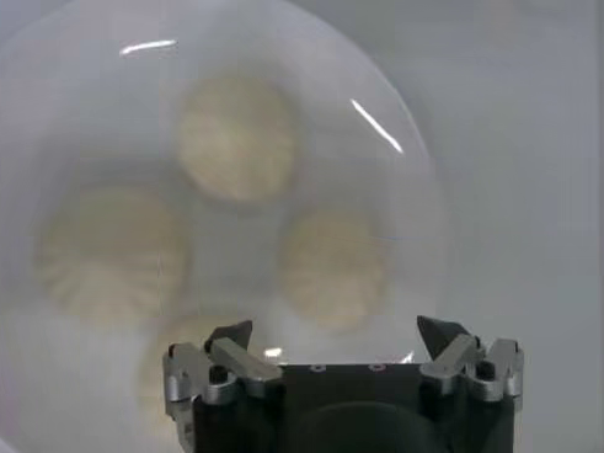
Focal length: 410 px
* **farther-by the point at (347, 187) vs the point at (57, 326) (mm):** 59
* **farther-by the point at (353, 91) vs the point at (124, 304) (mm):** 45
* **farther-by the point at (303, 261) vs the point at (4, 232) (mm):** 60
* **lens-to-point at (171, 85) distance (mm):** 261
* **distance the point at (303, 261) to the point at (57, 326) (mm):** 156
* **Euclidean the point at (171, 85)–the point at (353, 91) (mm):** 124
